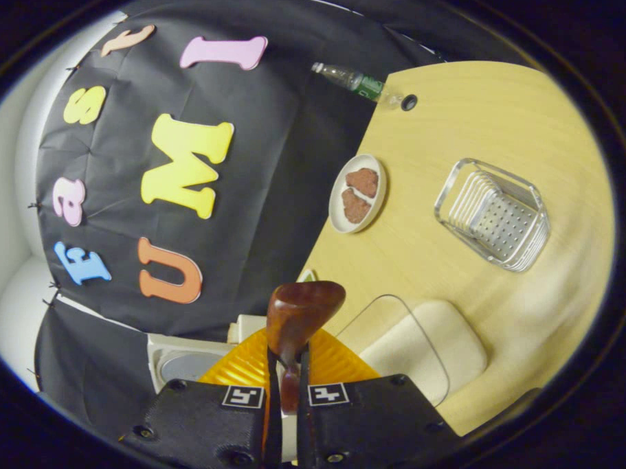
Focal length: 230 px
camera to the dark wooden spoon located at (302, 314) distance pls It's roughly 8 centimeters from the lens.
What is the depth value of the point at (223, 156)? Looks like 61 centimeters.
Which of the point at (449, 128) and the point at (225, 97) is at the greater distance from the camera? The point at (225, 97) is the farther one.
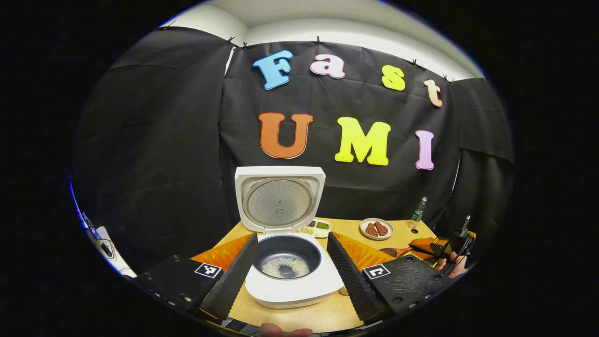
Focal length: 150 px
camera to the point at (235, 266) distance pls It's roughly 8 centimeters from the lens.
What is the depth value of the white rice cooker located at (285, 243)? Looks like 43 centimeters.
Which of the point at (221, 265) and the point at (272, 108) is at the greater distance from the camera? The point at (272, 108) is the farther one.
